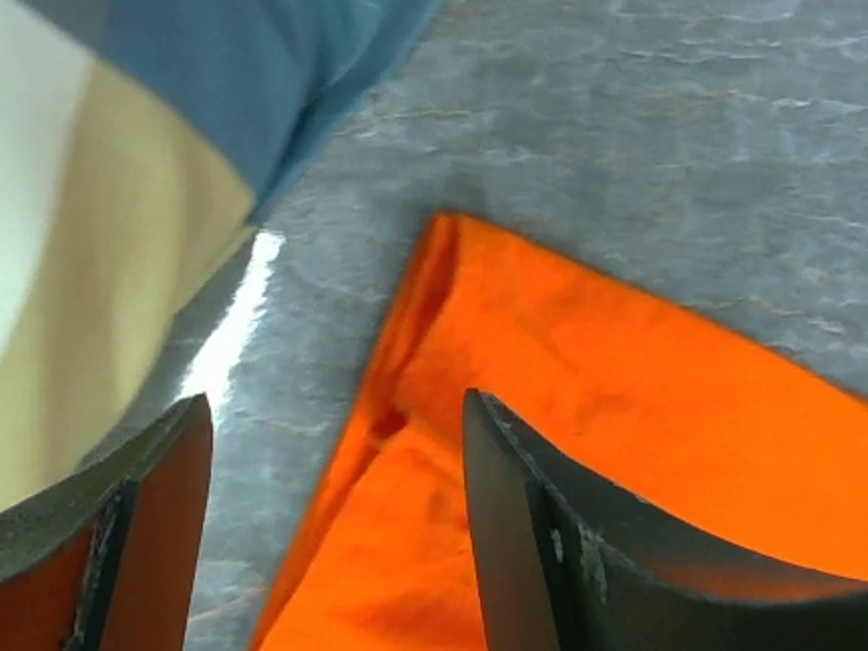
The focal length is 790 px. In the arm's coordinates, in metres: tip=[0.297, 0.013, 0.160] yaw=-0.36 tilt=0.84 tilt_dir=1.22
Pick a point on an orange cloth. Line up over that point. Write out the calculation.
Orange cloth: at (770, 459)
Going straight down, the gripper lands at: (341, 350)
Gap right in the picture: about 0.162 m
Gap up in the picture: about -0.041 m
Picture right, in the arm's axes = (cos(yaw), sin(yaw)) = (cos(-0.36), sin(-0.36)) = (0.936, -0.352)
Picture up, in the arm's axes = (-sin(yaw), cos(yaw)) = (0.352, 0.936)
Move = gap right * picture right + gap up * picture up = 0.162 * (0.936, -0.352) + (-0.041) * (0.352, 0.936) = (0.137, -0.095) m
Goal = tip + move = (0.297, 0.013) + (0.137, -0.095) = (0.434, -0.082) m
Distance to move = sqrt(0.137^2 + (-0.095)^2) = 0.167 m
Lined up to begin with (within 0.02 m)? 0.167 >= 0.02, so no
